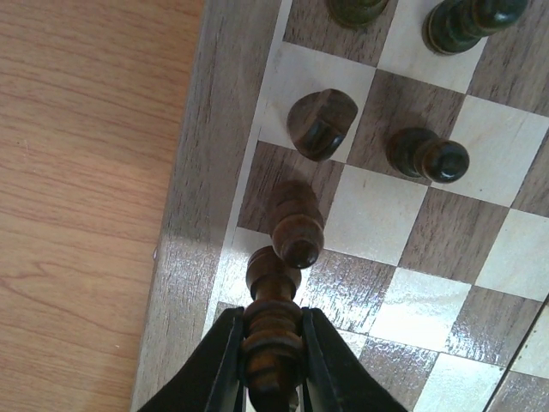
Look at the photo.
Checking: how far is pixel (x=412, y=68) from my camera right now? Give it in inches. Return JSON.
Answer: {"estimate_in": 4.0}
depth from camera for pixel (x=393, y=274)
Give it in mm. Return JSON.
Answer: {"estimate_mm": 122}
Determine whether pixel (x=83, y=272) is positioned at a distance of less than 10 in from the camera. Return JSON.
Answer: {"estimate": true}
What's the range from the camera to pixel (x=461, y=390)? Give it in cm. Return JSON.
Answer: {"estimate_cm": 13.6}
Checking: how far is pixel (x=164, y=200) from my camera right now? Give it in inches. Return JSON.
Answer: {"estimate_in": 5.5}
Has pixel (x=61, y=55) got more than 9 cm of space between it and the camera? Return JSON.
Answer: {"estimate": true}
